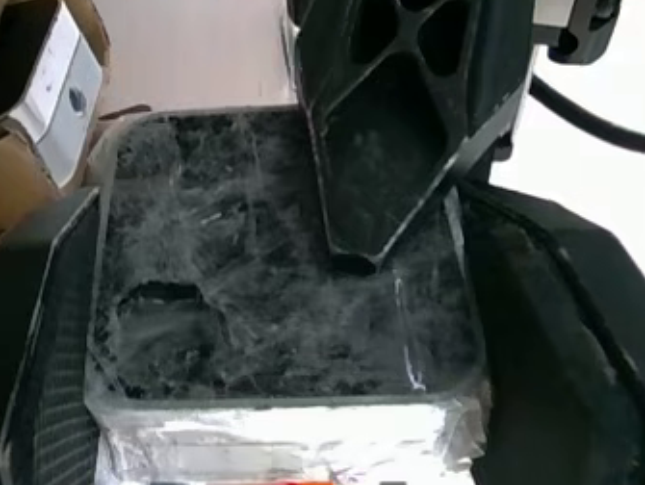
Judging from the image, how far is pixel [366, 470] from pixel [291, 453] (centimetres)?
0.9
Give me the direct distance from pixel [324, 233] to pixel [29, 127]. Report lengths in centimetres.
6.4
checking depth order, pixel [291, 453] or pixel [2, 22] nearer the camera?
pixel [291, 453]
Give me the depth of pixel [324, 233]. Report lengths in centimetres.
9.1
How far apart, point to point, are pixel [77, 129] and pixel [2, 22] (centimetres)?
2.6
